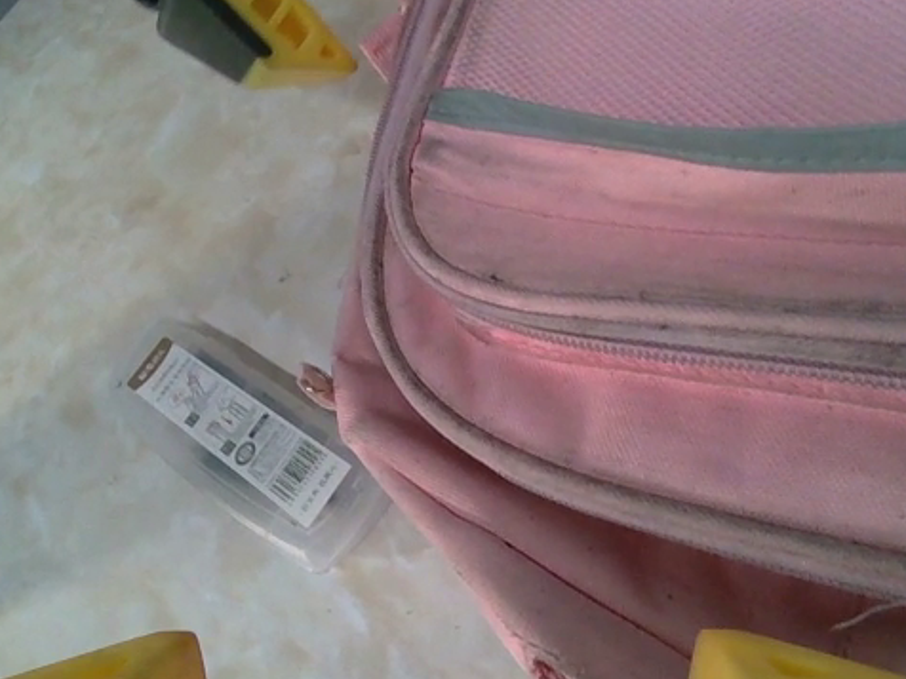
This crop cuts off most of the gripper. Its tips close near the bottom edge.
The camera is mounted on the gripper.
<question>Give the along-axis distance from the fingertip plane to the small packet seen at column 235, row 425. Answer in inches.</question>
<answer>Close to 6.4 inches.</answer>
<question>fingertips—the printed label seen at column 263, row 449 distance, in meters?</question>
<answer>0.173 meters in a straight line.</answer>
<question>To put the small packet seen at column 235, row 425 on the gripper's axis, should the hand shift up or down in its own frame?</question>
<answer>To aim directly at the small packet seen at column 235, row 425, the end effector must shift, in its own frame, down.</answer>
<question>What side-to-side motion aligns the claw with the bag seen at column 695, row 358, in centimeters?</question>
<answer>Best guess: 4.5 centimeters to the right.</answer>
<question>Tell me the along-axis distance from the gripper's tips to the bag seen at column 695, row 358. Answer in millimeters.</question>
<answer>54 millimeters ahead.</answer>
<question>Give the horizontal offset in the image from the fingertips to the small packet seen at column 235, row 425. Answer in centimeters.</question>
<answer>Something like 7.4 centimeters to the left.</answer>
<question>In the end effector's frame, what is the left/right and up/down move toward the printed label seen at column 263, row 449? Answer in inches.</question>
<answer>You'd move 2.4 inches to the left and 2.3 inches down.</answer>
